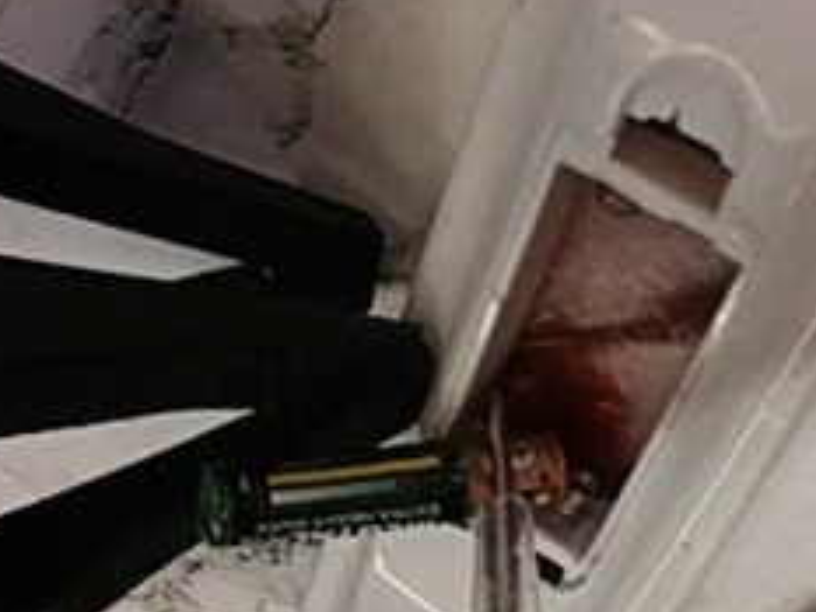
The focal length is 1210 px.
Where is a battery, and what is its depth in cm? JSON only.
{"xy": [386, 491], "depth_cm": 13.7}
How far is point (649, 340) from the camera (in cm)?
12.8
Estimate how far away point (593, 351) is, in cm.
13.2
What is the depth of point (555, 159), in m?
0.124
